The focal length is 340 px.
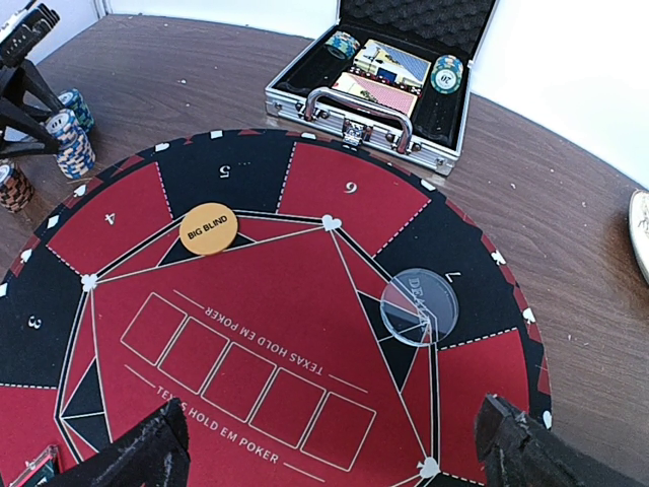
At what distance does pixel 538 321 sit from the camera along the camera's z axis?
0.259 metres

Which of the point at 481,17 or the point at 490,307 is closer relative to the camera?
the point at 490,307

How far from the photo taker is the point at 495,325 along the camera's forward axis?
0.251 meters

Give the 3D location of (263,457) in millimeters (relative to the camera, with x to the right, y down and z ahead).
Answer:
(-43, 138, 188)

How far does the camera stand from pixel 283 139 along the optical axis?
330 millimetres

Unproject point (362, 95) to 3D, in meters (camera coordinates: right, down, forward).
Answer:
(0.035, -0.154, 0.344)

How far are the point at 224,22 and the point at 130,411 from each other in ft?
1.819

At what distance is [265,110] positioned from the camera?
1.165ft

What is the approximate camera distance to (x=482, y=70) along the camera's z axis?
420 mm

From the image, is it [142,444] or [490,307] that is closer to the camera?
[142,444]

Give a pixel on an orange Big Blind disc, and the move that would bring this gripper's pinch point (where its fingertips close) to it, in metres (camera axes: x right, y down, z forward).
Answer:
(209, 229), offset (-0.098, -0.063, 0.172)

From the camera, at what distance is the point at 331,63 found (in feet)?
1.264

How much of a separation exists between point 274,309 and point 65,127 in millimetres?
259

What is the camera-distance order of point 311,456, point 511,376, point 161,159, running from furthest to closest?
point 161,159, point 511,376, point 311,456

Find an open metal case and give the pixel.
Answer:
[365,111]

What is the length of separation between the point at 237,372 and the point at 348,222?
14.8cm

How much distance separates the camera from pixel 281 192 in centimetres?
29.5

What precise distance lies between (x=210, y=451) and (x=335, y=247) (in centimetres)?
17.8

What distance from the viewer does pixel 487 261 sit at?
28.1 cm

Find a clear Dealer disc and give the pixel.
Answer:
[419, 307]
